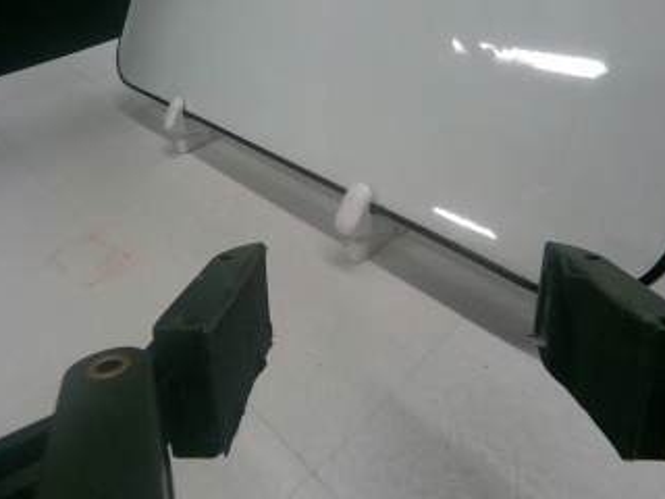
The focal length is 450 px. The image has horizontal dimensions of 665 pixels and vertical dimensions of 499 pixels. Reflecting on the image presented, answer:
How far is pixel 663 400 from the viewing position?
0.065 meters

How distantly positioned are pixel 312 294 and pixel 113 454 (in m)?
0.149

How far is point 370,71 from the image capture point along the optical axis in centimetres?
19.8

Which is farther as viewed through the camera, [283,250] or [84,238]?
[84,238]

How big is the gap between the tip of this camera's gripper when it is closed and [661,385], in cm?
5.9

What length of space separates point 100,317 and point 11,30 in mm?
501

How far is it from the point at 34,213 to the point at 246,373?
26.1 centimetres

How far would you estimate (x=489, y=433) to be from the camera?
0.143 m

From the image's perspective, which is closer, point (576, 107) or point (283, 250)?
point (576, 107)

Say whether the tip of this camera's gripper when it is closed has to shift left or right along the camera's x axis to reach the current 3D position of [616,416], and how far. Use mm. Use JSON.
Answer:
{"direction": "right", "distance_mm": 31}

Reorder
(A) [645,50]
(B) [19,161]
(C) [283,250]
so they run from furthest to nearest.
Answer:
(B) [19,161]
(C) [283,250]
(A) [645,50]

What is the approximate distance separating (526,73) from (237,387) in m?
0.140

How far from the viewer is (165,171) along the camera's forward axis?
300mm

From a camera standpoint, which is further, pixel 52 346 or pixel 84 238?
pixel 84 238

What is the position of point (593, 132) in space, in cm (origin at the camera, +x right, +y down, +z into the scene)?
(8.3, -3.8, 13.8)

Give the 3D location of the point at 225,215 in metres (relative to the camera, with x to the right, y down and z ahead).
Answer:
(-0.059, -0.019, 0.255)

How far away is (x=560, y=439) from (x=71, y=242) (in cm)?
25.4

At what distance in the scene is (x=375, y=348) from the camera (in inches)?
6.88

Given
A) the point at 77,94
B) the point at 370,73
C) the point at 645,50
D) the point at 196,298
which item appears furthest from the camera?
the point at 77,94

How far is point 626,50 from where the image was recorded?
133mm

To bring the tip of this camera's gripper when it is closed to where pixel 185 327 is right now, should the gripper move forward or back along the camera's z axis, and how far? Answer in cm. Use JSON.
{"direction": "back", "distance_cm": 4.2}

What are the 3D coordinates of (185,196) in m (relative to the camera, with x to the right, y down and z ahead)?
(-0.086, -0.032, 0.275)

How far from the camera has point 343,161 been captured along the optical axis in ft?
0.675

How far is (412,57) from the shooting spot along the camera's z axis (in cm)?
18.4

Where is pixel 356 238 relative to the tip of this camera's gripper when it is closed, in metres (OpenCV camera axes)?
(-0.005, -0.012, 0.090)

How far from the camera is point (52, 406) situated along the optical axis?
0.180m

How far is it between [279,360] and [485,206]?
9.8 centimetres
